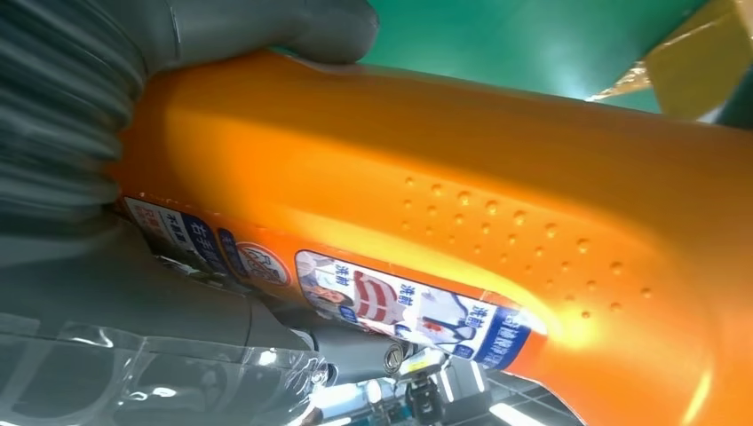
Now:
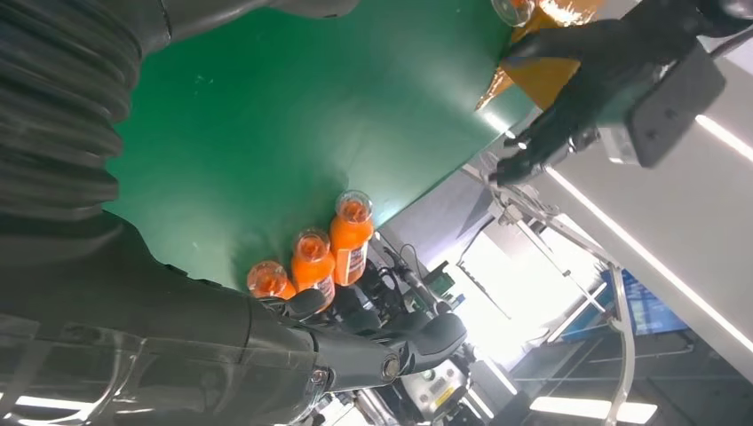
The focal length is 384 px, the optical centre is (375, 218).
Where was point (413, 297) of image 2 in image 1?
hidden
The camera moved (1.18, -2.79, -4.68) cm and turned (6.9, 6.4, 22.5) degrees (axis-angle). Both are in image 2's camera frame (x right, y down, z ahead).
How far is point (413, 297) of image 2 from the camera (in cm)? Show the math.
Same point in image 1: hidden, so can't triangulate
Estimated depth ~ 117.3 cm
